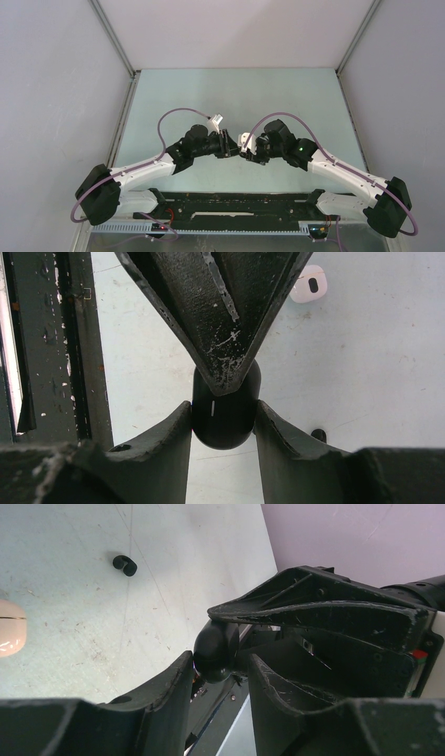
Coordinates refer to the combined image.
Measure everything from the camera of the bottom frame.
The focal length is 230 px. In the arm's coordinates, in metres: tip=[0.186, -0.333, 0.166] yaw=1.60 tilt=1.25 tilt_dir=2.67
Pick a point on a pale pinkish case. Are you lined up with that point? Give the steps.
Pale pinkish case: pixel (10, 635)
Going straight down, the gripper lands at: (220, 657)
Offset right in the picture ≈ -0.078 m
Offset up in the picture ≈ 0.016 m
Picture right, in the arm's axes = (cos(yaw), sin(yaw)) = (cos(1.60), sin(1.60)) = (-0.029, 1.000)
Picture up, in the arm's axes = (-sin(yaw), cos(yaw)) = (-1.000, -0.029)
Move = offset right · picture right + offset up · picture up = -0.078 · (-0.029, 1.000) + 0.016 · (-1.000, -0.029) = (-0.014, -0.078) m
New position = tip + move = (0.186, -0.333) + (-0.014, -0.078) = (0.172, -0.411) m
Distance to move = √((-0.014)² + (-0.078)²) = 0.079 m
Lined up (within 0.02 m)? 0.079 ≥ 0.02, so no
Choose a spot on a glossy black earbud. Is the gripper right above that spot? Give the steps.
Glossy black earbud: pixel (125, 564)
Going straight down, the gripper lands at: (220, 657)
Offset right in the picture ≈ 0.018 m, ignoring height (the point only appears left of the landing spot because of the viewpoint)
Offset up in the picture ≈ 0.106 m
Picture right, in the arm's axes = (cos(yaw), sin(yaw)) = (cos(1.60), sin(1.60)) = (-0.029, 1.000)
Picture up, in the arm's axes = (-sin(yaw), cos(yaw)) = (-1.000, -0.029)
Move = offset right · picture right + offset up · picture up = 0.018 · (-0.029, 1.000) + 0.106 · (-1.000, -0.029) = (-0.107, 0.015) m
New position = tip + move = (0.186, -0.333) + (-0.107, 0.015) = (0.079, -0.318) m
Distance to move = √((-0.107)² + 0.015²) = 0.108 m
Lined up (within 0.02 m)? 0.108 ≥ 0.02, so no
